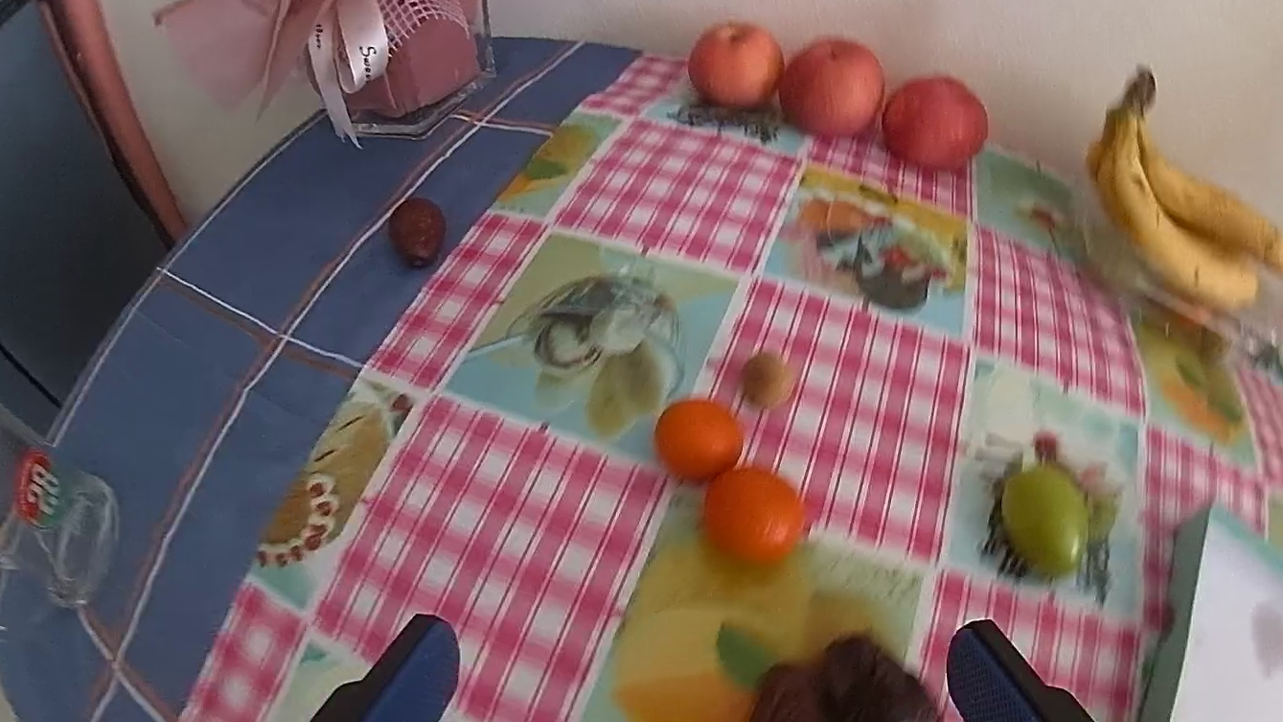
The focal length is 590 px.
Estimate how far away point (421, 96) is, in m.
0.356
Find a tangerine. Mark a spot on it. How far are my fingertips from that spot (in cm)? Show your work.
Where the fingertips would meet: at (696, 600), depth ≈ 13.1 cm
Tangerine: at (754, 514), depth ≈ 21.6 cm
Ahead = object depth - fingertip depth = 21.6 - 13.1 = 8.5 cm
Right of the fingertips ≈ 2.1 cm
Down from the fingertips ≈ -1.0 cm
Straight-line distance = √(ahead² + right² + down²) = √(8.5² + 2.1² + (-1.0)²) = 8.8 cm
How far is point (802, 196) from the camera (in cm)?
33.6
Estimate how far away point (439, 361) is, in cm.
27.3
